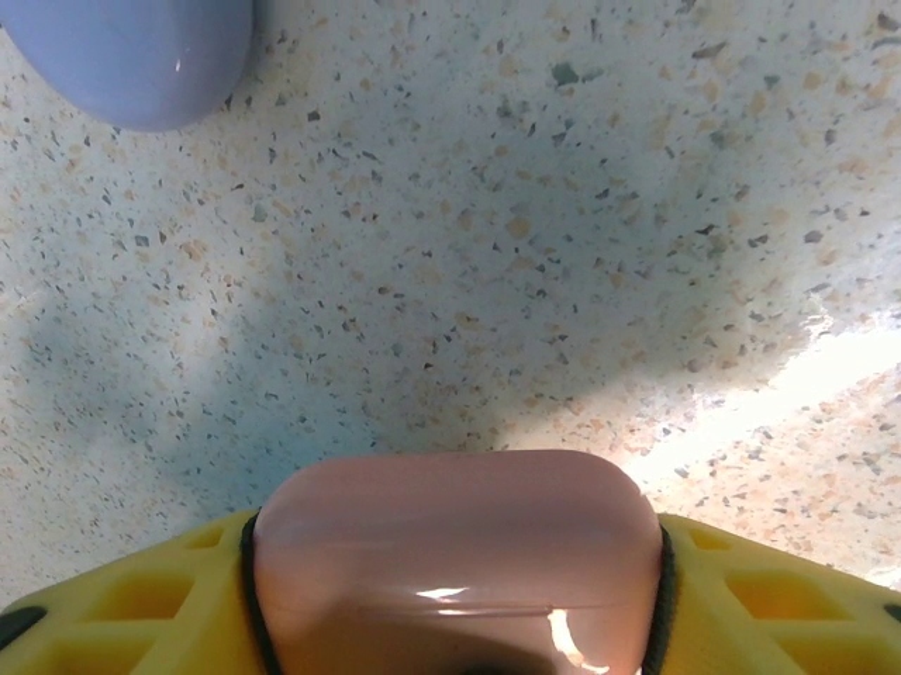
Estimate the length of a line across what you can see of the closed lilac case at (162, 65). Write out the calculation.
True size ≈ 4.0 cm
Edges: (31, 65), (245, 65)
Size in the image = 245 - 31 = 214 px
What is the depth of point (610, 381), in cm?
11.3
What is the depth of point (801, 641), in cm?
5.6
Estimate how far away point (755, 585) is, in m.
0.07
